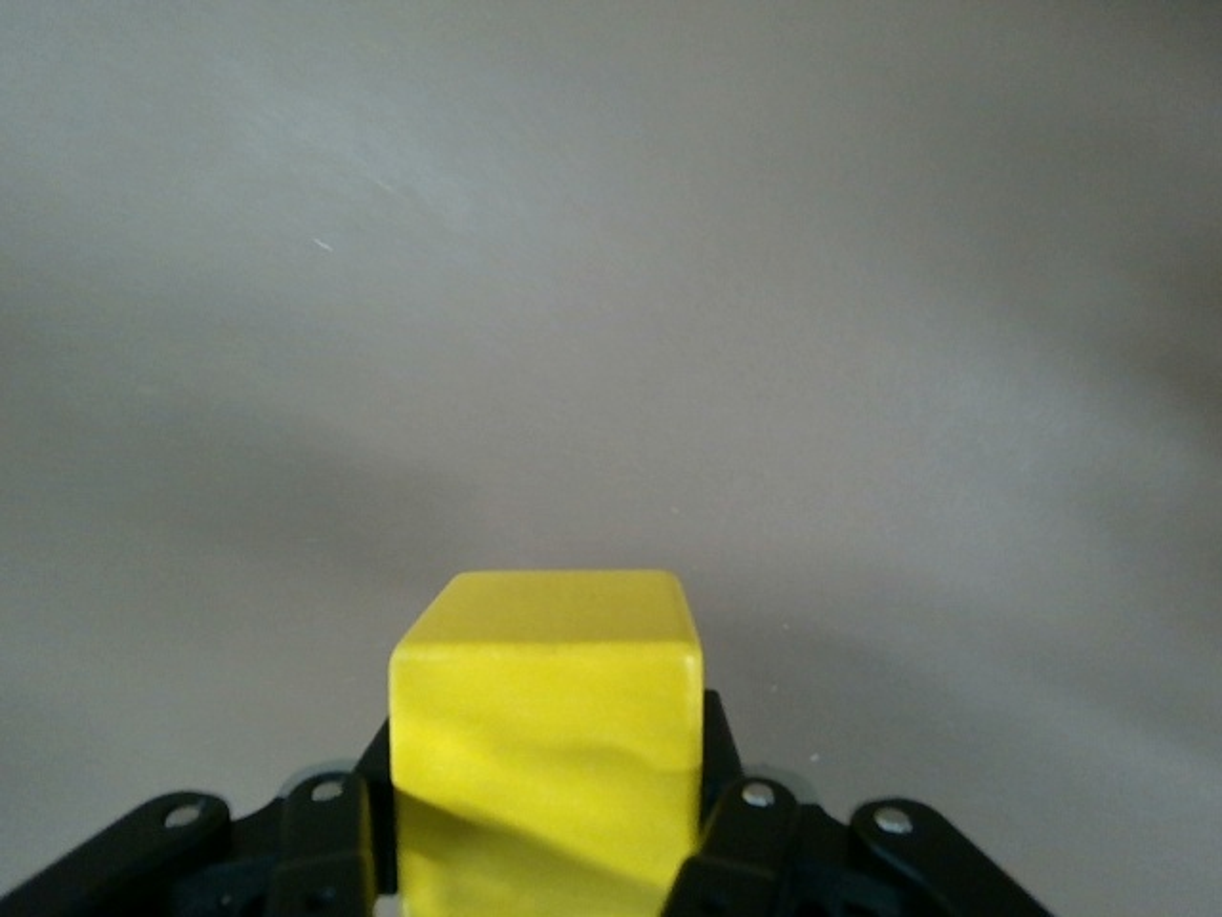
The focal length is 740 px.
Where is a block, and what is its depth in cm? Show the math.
Pixel: (548, 688)
Opposite edges: (392, 744), (699, 744)
Apparent size = 699 − 392 = 307 px
True size ≈ 5.0 cm
Depth = focal length × true size ÷ apparent size = 740 × 5.0 ÷ 307 = 12.1 cm
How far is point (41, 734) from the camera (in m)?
0.32
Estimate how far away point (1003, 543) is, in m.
0.29
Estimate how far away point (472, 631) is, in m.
0.12
